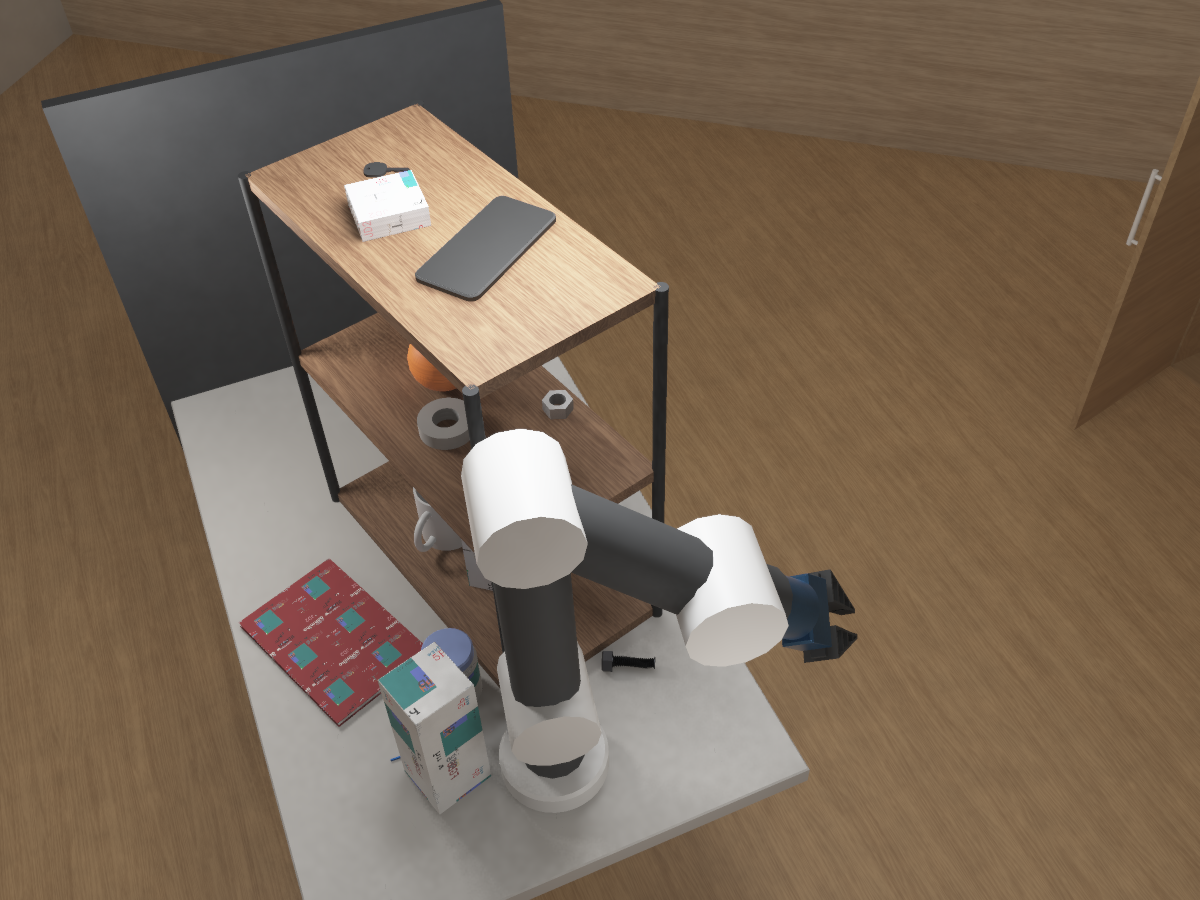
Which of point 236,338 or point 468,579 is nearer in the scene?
point 468,579

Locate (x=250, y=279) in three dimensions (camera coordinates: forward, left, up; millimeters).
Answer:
(1781, 517, 252)

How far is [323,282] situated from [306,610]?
53.3cm

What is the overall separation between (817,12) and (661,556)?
256.8 centimetres

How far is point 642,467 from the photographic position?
54.01 inches

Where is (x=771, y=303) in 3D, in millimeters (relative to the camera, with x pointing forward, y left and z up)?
(3017, -430, 367)

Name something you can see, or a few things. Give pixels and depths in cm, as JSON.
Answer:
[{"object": "bolt", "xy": [624, 662], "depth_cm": 150.5}, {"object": "key", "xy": [380, 169], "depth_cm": 132.1}]

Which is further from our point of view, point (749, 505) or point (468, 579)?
point (749, 505)

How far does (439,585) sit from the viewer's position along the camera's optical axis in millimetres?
1595

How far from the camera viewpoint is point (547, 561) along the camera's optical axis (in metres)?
1.06

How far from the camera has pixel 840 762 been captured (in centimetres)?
215.3

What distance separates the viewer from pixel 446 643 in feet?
4.72

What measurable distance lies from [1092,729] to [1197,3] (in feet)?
6.13

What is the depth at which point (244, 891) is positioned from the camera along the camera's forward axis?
6.628 feet

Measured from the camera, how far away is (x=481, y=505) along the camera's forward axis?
41.34 inches

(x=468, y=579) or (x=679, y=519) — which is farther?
(x=679, y=519)

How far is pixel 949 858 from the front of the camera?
79.78 inches

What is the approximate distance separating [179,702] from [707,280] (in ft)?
5.33
